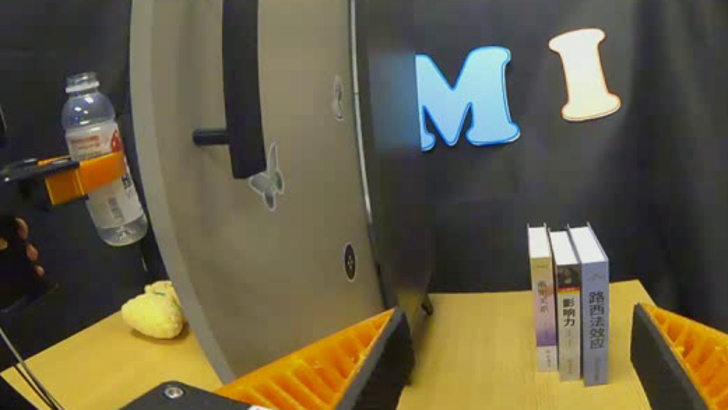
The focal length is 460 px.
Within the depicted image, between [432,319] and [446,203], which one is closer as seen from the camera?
[432,319]

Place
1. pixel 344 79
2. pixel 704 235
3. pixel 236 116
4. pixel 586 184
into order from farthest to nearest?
pixel 586 184 > pixel 704 235 > pixel 344 79 > pixel 236 116

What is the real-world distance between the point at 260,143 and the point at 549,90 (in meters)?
1.03

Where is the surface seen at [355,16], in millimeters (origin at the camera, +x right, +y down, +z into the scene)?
(-20, -241, 477)

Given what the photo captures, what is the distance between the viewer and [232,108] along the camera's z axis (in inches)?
7.97

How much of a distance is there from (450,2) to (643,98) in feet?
2.05

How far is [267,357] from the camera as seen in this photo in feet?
0.93

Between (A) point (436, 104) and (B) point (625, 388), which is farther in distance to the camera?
(A) point (436, 104)

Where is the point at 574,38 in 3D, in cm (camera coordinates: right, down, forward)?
(55.5, -50.4, 102.4)

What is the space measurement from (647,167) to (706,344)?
1094 mm

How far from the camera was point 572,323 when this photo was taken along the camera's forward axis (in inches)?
22.13

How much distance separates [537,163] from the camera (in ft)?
3.55

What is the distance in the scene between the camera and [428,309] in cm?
91.9

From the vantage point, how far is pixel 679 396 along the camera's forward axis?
8.5cm

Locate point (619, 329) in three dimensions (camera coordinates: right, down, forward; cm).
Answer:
(43.7, 28.5, 70.3)

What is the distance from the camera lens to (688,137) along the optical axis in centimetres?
84.8

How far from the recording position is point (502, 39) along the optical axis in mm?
1090

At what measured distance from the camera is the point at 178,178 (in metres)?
0.21

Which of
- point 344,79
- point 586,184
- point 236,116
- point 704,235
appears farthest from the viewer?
point 586,184

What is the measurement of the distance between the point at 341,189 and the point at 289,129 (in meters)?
0.14

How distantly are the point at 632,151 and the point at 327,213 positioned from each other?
3.030 ft

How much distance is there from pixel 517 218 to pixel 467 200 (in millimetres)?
142

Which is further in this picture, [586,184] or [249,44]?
[586,184]
